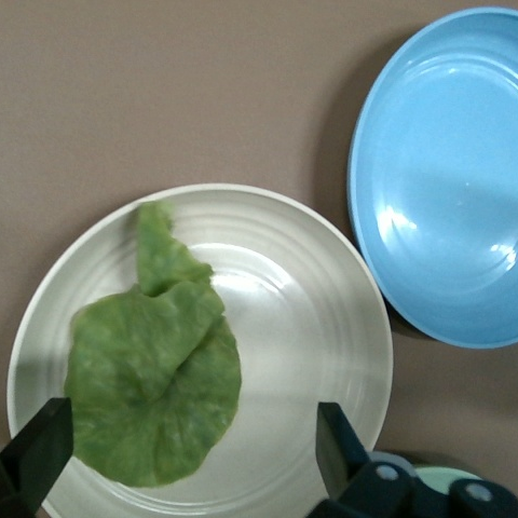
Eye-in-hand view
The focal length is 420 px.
wrist frame vert delta from the gripper axis to the pale plate at (305, 312) ... 1 inch up.
end effector aim correction toward the blue plate at (457, 193) ... 6 inches right; 4 inches up.
the pale plate at (305, 312) offset from gripper (L/R) ... 2 inches right.
